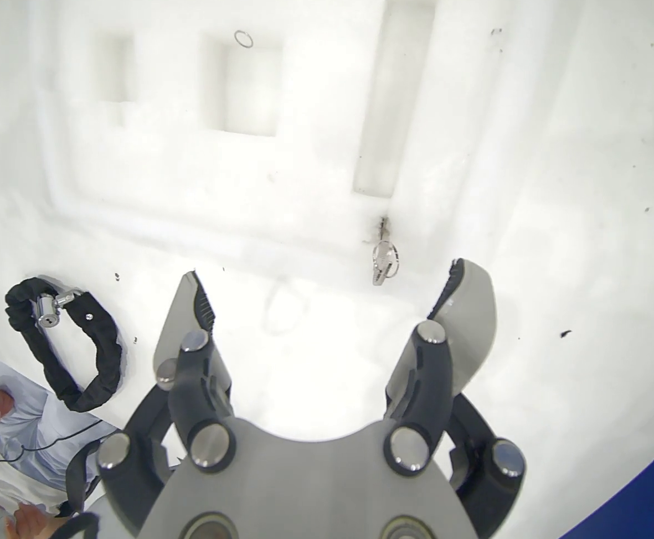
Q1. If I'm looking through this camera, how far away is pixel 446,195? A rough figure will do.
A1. Maybe 0.14 m.

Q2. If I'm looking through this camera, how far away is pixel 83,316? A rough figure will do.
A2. The depth is 0.28 m.

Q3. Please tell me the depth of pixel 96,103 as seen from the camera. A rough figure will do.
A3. Maybe 0.16 m.

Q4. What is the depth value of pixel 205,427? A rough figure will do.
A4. It's 0.06 m away.

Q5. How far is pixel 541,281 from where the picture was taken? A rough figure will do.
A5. It's roughly 0.17 m from the lens.

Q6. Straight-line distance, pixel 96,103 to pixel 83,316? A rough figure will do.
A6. 0.23 m or so.

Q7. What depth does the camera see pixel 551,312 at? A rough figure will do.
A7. Maybe 0.18 m.

